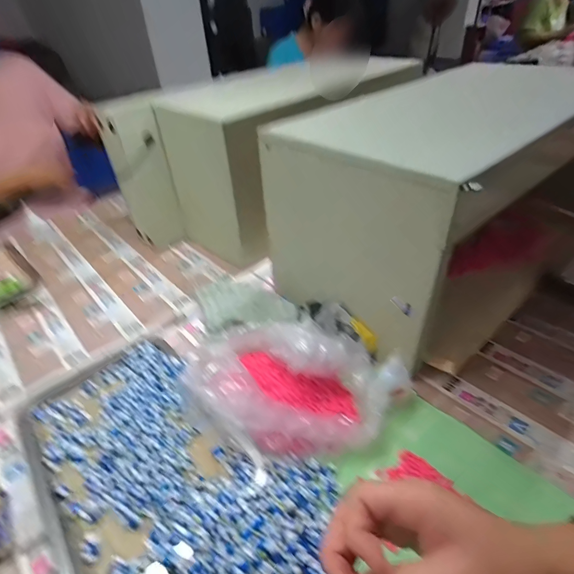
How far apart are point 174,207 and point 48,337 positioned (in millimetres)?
360

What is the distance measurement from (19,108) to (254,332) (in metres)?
1.057

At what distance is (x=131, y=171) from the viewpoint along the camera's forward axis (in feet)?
2.377

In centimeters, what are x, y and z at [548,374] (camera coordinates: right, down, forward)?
(33.4, 11.2, 47.2)

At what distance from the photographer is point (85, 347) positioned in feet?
1.944

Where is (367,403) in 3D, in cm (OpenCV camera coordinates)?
(9.9, 14.4, 45.0)

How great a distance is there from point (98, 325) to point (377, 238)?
1.618 feet

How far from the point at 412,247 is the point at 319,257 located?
0.501 ft

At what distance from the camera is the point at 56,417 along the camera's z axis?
1.553 feet

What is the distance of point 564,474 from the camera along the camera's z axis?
0.377 metres

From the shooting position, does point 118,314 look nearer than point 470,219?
Yes

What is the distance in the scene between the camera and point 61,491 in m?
0.393

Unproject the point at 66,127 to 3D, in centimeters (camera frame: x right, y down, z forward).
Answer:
(-69.3, -50.0, 114.6)

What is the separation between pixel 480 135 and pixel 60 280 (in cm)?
109.8

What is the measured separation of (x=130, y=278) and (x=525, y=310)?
0.704m

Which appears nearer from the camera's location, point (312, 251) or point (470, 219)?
point (312, 251)

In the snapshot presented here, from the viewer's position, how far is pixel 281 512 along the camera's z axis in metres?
0.343

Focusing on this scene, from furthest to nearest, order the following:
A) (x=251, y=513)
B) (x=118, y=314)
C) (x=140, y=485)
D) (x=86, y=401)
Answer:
(x=118, y=314) → (x=86, y=401) → (x=140, y=485) → (x=251, y=513)

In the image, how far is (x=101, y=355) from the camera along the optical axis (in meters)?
0.578

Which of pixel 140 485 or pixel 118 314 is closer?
pixel 140 485

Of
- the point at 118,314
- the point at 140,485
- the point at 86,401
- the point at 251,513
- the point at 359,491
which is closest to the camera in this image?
the point at 359,491

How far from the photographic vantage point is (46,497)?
38.6cm

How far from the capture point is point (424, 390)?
0.474 m
